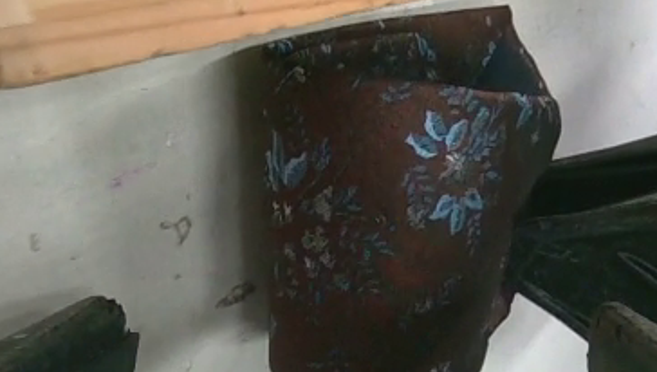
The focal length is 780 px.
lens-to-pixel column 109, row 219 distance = 160 mm
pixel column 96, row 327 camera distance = 133 mm
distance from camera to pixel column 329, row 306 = 159 mm
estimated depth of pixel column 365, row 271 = 156 mm
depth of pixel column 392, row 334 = 159 mm
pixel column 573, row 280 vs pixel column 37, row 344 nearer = Pixel column 37, row 344
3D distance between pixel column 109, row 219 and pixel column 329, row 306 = 48 mm
